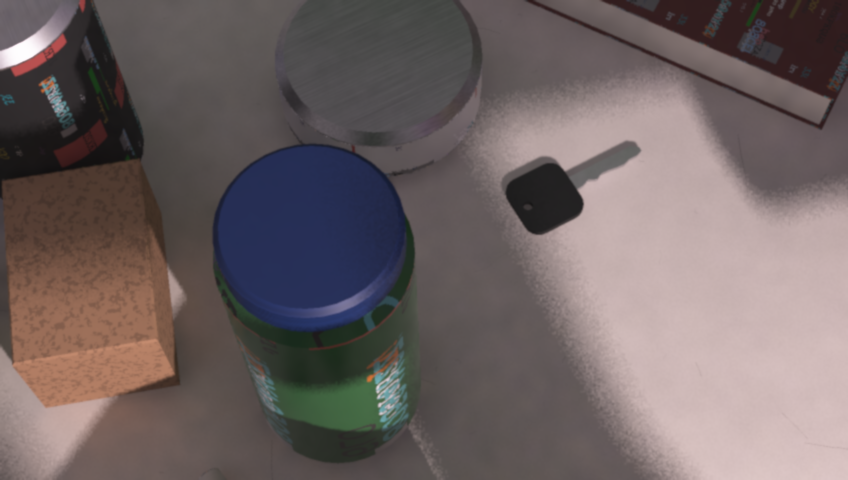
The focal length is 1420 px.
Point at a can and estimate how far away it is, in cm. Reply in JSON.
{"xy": [381, 78], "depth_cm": 57.1}
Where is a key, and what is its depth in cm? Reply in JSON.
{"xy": [557, 191], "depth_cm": 58.4}
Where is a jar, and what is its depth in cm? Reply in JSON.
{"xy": [322, 298], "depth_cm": 40.9}
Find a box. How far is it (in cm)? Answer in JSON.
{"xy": [88, 284], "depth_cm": 51.9}
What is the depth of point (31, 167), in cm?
53.8
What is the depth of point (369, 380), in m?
0.462
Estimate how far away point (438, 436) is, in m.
0.543
